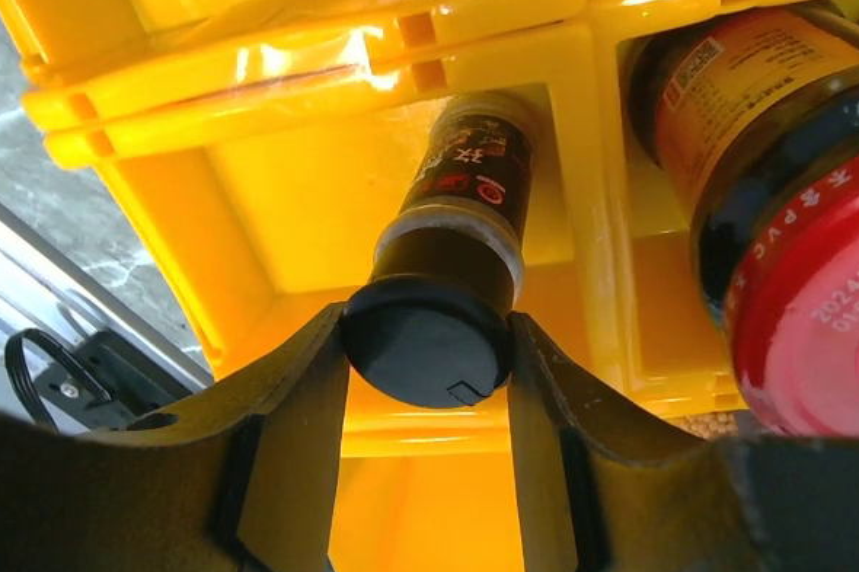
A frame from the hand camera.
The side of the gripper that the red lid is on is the right.
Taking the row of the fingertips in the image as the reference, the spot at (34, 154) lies above it.
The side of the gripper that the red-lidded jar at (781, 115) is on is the right.
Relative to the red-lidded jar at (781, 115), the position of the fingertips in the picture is lower.
